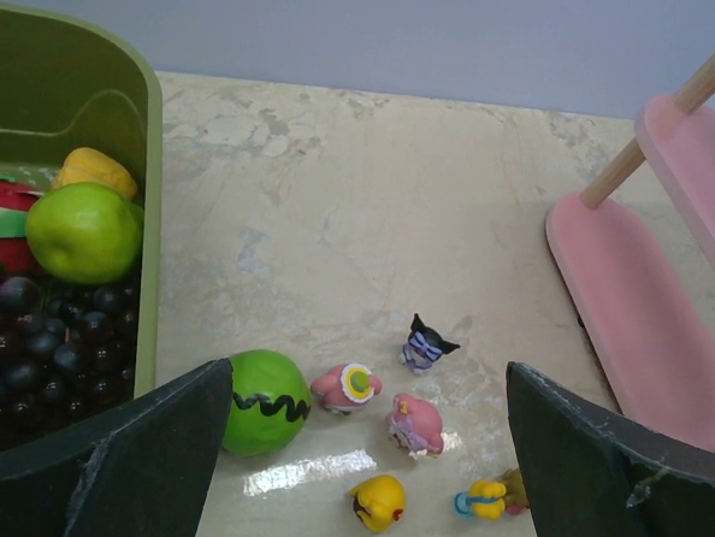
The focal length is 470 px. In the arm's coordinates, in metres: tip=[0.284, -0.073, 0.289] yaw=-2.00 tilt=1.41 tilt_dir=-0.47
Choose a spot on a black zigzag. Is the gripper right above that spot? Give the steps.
Black zigzag: at (269, 408)
Spot straight below the gripper: (276, 502)
Offset right in the picture ≈ -0.020 m
Offset up in the picture ≈ 0.050 m
Picture right, in the arm's axes = (cos(yaw), sin(yaw)) = (cos(-2.00), sin(-2.00)) = (-0.416, -0.909)
Picture up, in the arm's axes = (-sin(yaw), cos(yaw)) = (0.909, -0.416)
Move = offset right · picture right + offset up · picture up = -0.020 · (-0.416, -0.909) + 0.050 · (0.909, -0.416) = (0.054, -0.003) m
Target = tip + move = (0.284, -0.073) + (0.054, -0.003) = (0.338, -0.076) m
Distance to move = √(0.054² + (-0.003)²) = 0.054 m
Lined up (within 0.02 m)? 0.054 ≥ 0.02, so no
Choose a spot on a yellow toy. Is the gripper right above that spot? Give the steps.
Yellow toy: at (378, 496)
Spot straight below the gripper: (276, 502)
Offset right in the picture ≈ 0.069 m
Offset up in the picture ≈ 0.001 m
Picture right, in the arm's axes = (cos(yaw), sin(yaw)) = (cos(-2.00), sin(-2.00)) = (-0.416, -0.909)
Picture up, in the arm's axes = (-sin(yaw), cos(yaw)) = (0.909, -0.416)
Move = offset right · picture right + offset up · picture up = 0.069 · (-0.416, -0.909) + 0.001 · (0.909, -0.416) = (-0.028, -0.063) m
Target = tip + move = (0.284, -0.073) + (-0.028, -0.063) = (0.256, -0.136) m
Distance to move = √((-0.028)² + (-0.063)²) = 0.069 m
Lined up (within 0.02 m)? 0.069 ≥ 0.02, so no
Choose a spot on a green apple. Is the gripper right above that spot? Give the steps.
Green apple: at (84, 228)
Spot straight below the gripper: (276, 502)
Offset right in the picture ≈ -0.156 m
Offset up in the picture ≈ 0.142 m
Picture right, in the arm's axes = (cos(yaw), sin(yaw)) = (cos(-2.00), sin(-2.00)) = (-0.416, -0.909)
Picture up, in the arm's axes = (-sin(yaw), cos(yaw)) = (0.909, -0.416)
Move = offset right · picture right + offset up · picture up = -0.156 · (-0.416, -0.909) + 0.142 · (0.909, -0.416) = (0.194, 0.083) m
Target = tip + move = (0.284, -0.073) + (0.194, 0.083) = (0.478, 0.010) m
Distance to move = √(0.194² + 0.083²) = 0.211 m
Lined up (within 0.02 m)? 0.211 ≥ 0.02, so no
